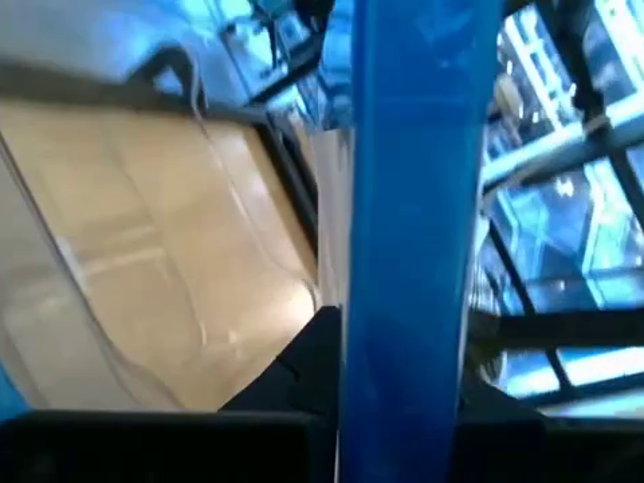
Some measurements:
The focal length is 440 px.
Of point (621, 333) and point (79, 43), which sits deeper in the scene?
It would be point (621, 333).
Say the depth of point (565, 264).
About 314.4 centimeters.
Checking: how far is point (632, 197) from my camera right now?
Around 293.8 centimeters.
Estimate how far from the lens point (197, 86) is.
Point (197, 86) sits about 49.8 centimeters away.
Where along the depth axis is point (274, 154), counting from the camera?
Around 62.1 centimeters.
